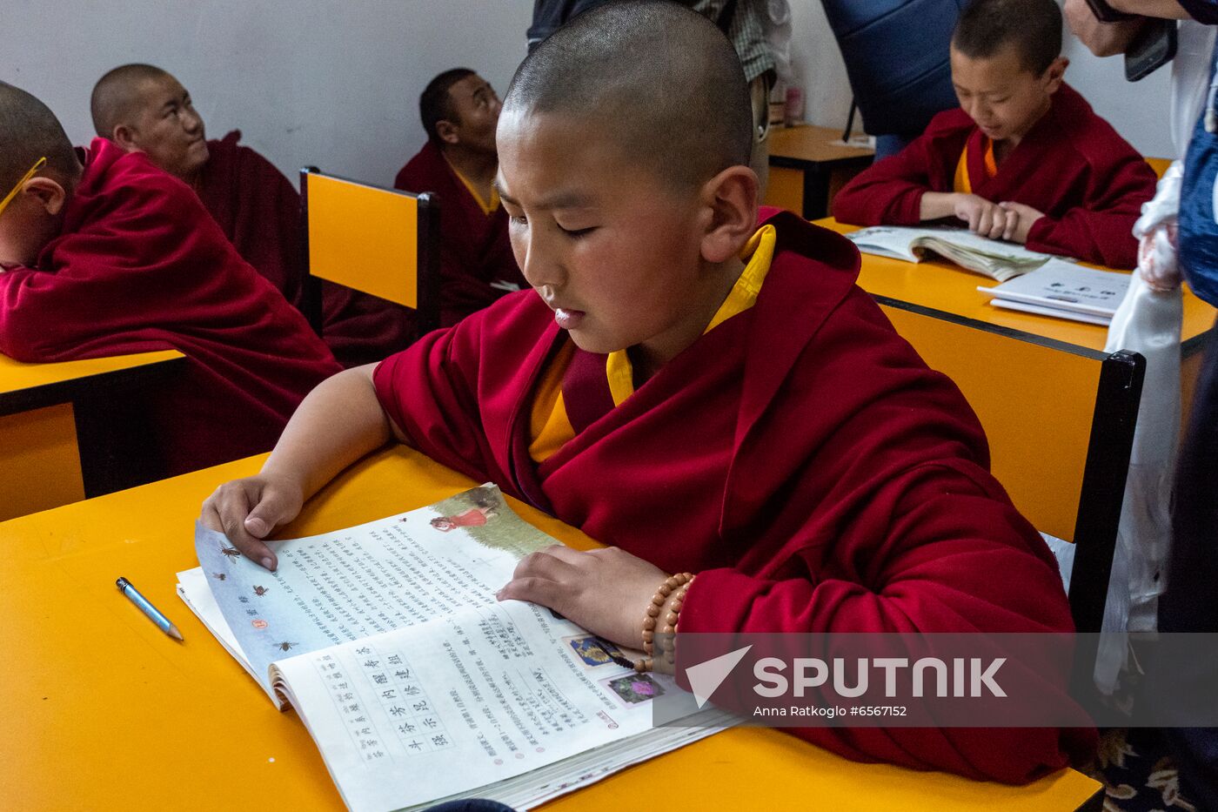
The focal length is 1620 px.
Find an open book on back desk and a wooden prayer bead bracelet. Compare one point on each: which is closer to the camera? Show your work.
Open book on back desk: at (949, 248), depth: about 200.7 cm
Wooden prayer bead bracelet: at (669, 620), depth: about 94.7 cm
Depths: 94.7 < 200.7
Answer: wooden prayer bead bracelet
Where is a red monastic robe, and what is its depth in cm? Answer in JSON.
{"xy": [770, 477], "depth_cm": 102.6}
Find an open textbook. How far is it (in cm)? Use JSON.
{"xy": [431, 661], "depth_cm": 93.7}
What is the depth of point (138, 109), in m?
2.488
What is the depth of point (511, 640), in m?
0.963
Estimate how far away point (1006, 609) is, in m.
0.897
